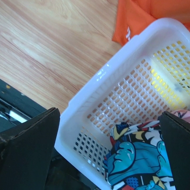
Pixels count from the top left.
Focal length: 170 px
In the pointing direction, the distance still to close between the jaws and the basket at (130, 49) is 12.2cm.
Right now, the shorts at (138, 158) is 12.4cm from the gripper tips.
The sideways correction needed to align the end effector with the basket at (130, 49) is 2.8cm to the right.
